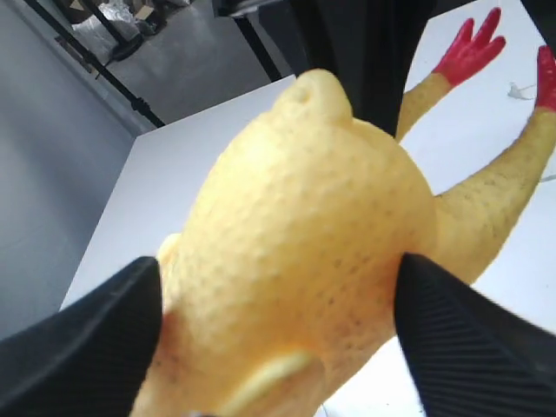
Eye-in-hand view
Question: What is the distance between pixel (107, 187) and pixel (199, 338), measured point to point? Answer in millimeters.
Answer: It comes to 865 mm.

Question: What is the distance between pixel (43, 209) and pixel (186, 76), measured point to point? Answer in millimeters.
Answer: It comes to 1946 mm.

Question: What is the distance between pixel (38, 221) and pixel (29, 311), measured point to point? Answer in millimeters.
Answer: It comes to 155 mm.

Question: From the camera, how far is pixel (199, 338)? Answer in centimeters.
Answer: Close to 9.3 cm.

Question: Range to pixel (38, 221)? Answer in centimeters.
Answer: The depth is 77.1 cm.

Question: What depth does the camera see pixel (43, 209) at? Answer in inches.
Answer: The depth is 30.7 in.

